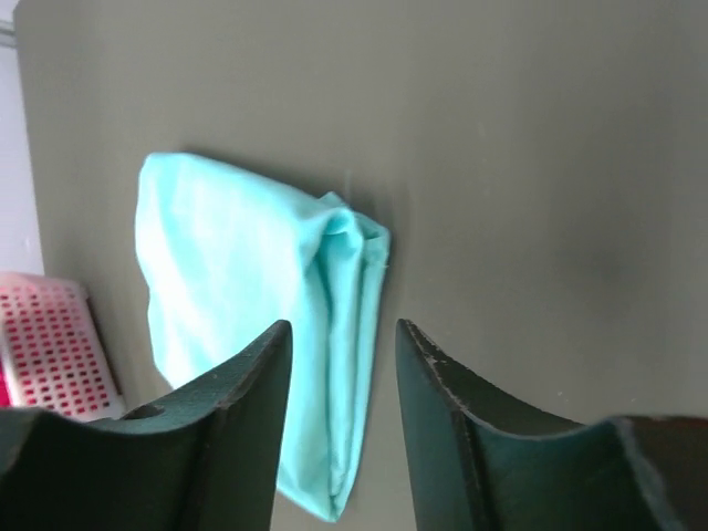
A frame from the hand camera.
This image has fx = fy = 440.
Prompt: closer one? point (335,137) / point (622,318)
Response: Point (622,318) is closest.

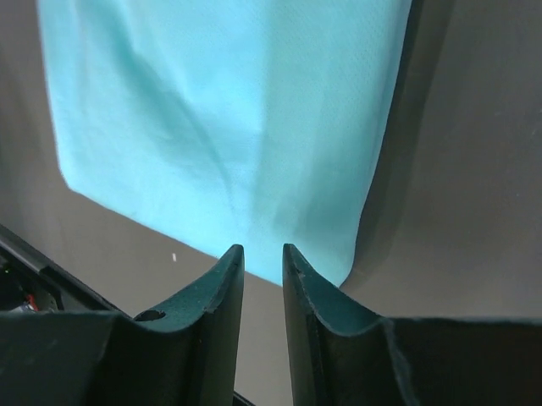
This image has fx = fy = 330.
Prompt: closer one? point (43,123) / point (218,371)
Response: Point (218,371) is closest.

